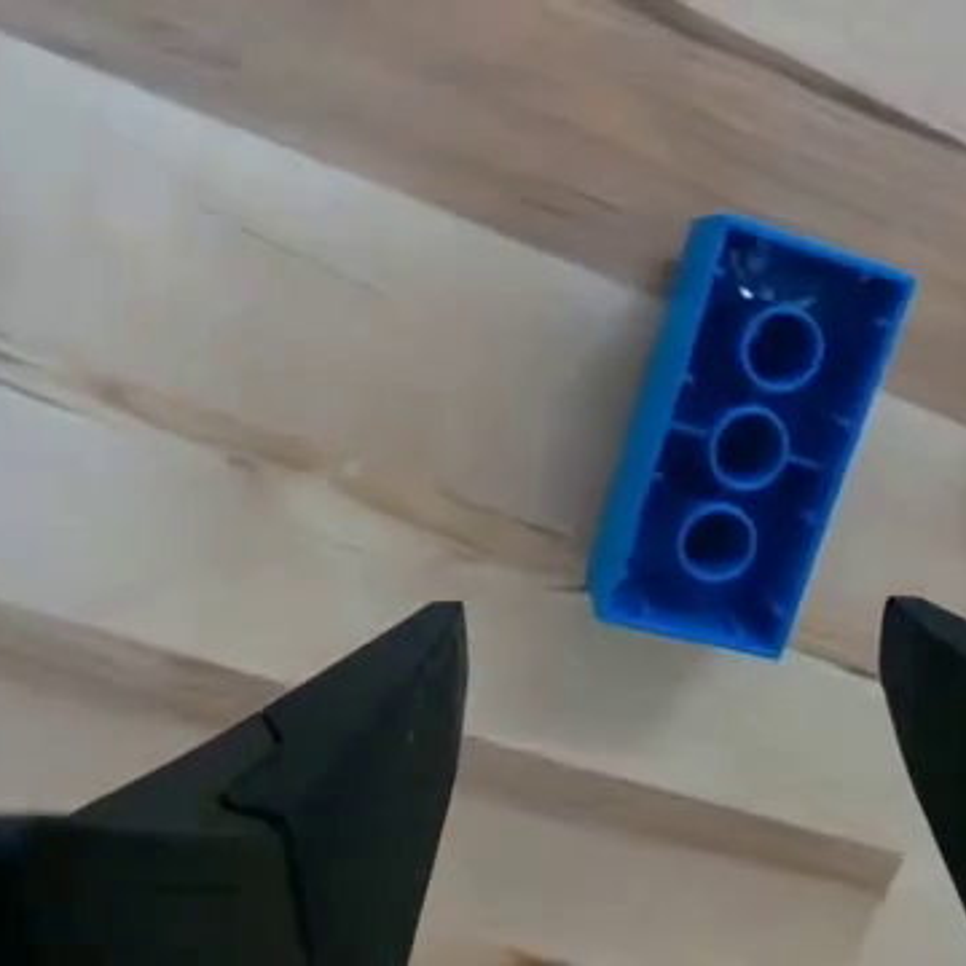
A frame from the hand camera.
Q: Could you check whether the blue block at [749, 481] is right or left of the gripper in this image?
A: right
Q: Is 0.05 meters forward too short, in the sense that the gripper's fingertips would stop short of the blue block at [749, 481]?
A: no
